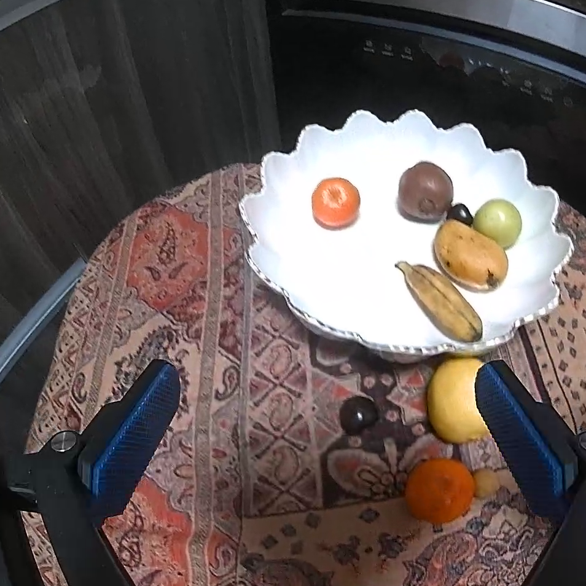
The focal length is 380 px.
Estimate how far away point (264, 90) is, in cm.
60.3
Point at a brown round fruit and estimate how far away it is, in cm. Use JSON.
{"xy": [425, 192], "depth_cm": 34.3}
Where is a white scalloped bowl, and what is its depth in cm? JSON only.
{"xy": [283, 166], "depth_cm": 36.0}
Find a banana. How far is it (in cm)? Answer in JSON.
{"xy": [443, 295], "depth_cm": 28.0}
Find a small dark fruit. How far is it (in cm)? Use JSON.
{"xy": [358, 415], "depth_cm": 24.3}
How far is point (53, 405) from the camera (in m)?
0.254
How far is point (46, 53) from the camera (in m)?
0.275
